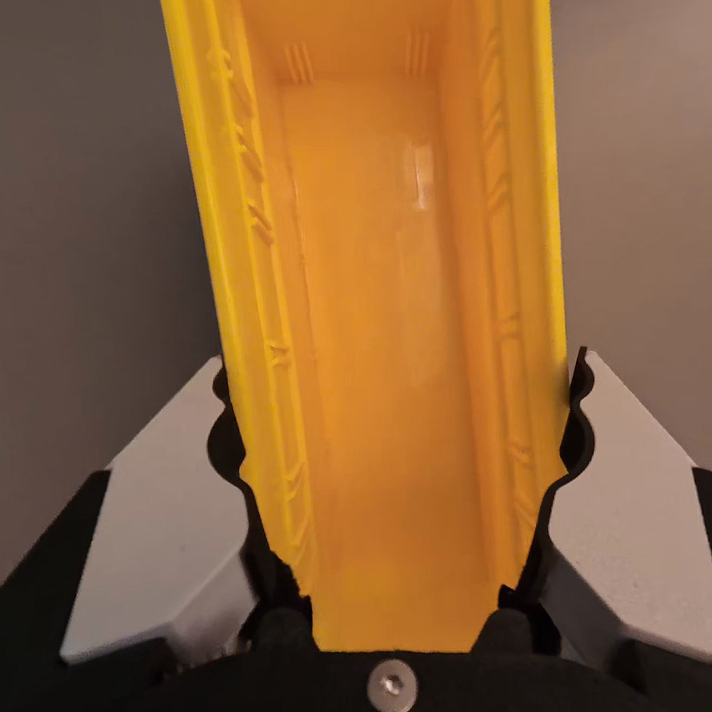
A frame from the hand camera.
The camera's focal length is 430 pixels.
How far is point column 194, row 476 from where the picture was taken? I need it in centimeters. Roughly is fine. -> 9 centimetres
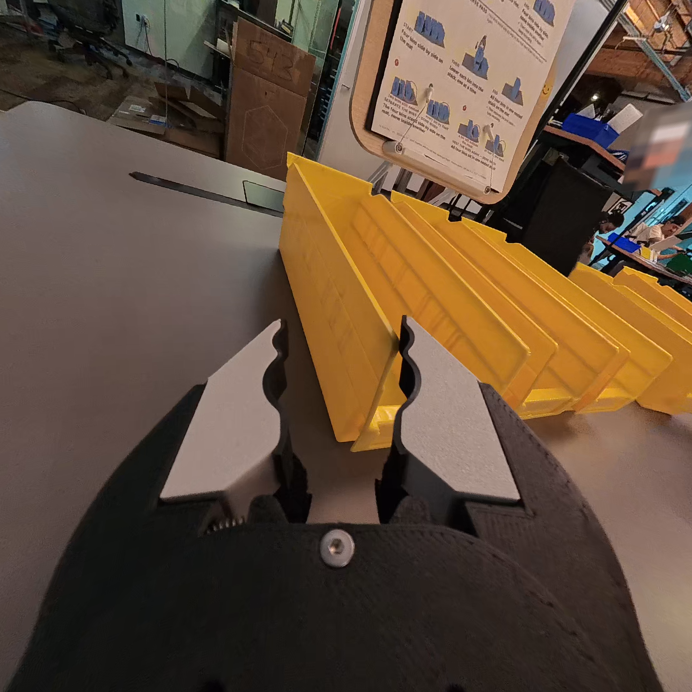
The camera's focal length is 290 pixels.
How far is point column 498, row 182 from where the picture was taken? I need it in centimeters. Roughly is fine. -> 52 centimetres
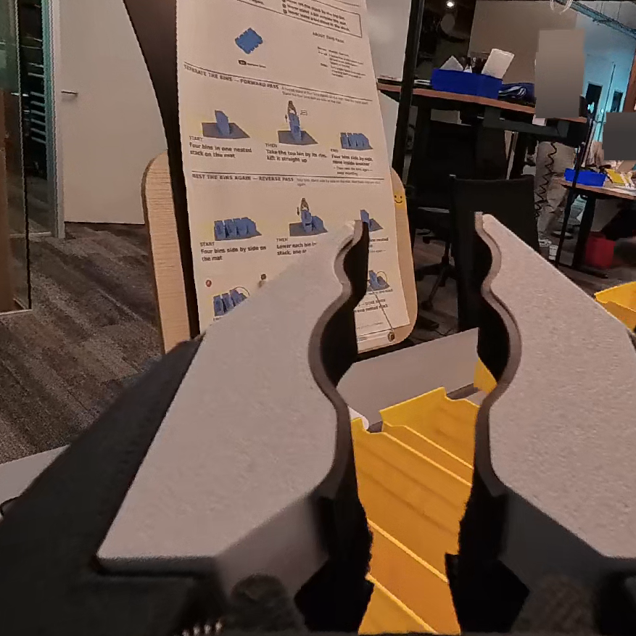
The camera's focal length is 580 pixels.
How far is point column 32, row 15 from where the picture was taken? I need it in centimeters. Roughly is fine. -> 390 centimetres
